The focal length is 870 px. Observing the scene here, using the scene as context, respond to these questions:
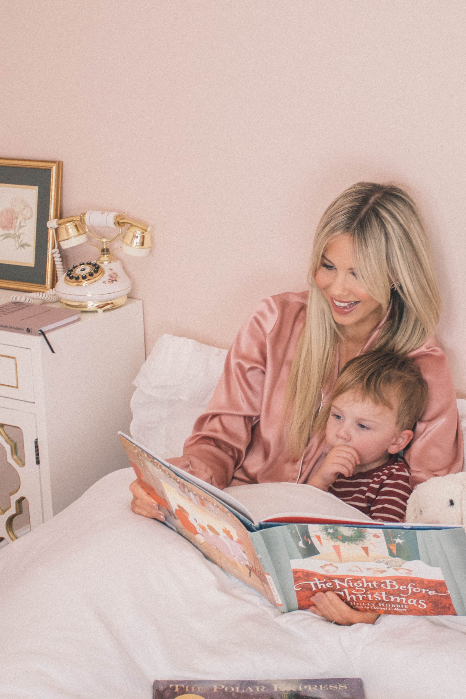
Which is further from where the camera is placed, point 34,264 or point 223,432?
point 34,264

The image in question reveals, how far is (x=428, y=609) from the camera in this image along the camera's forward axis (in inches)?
46.9

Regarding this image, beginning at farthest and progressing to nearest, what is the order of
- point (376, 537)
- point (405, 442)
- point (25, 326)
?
point (25, 326), point (405, 442), point (376, 537)

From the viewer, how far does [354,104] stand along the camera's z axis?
1.66 m

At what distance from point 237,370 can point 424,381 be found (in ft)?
1.17

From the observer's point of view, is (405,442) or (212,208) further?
(212,208)

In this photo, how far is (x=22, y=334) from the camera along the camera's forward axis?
179 centimetres

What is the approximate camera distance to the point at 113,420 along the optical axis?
2005 mm

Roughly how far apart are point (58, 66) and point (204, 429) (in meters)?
0.97

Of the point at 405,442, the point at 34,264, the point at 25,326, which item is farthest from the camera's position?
the point at 34,264

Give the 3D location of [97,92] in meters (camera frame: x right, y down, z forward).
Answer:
(-0.31, -0.59, 1.99)

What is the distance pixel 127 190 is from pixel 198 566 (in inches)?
39.6

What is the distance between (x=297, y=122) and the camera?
173 centimetres

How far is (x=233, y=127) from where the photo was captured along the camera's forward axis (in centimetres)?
182

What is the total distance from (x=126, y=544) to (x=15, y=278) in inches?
41.5

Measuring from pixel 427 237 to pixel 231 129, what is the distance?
522 millimetres

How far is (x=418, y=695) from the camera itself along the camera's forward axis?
108 centimetres

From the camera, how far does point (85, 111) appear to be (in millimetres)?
2026

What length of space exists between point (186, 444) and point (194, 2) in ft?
3.03

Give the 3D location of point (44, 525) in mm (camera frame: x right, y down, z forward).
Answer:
(-326, 303, 1556)

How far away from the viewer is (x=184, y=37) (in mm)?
1831

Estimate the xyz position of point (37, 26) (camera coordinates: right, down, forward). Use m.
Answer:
(-0.47, -0.77, 2.04)
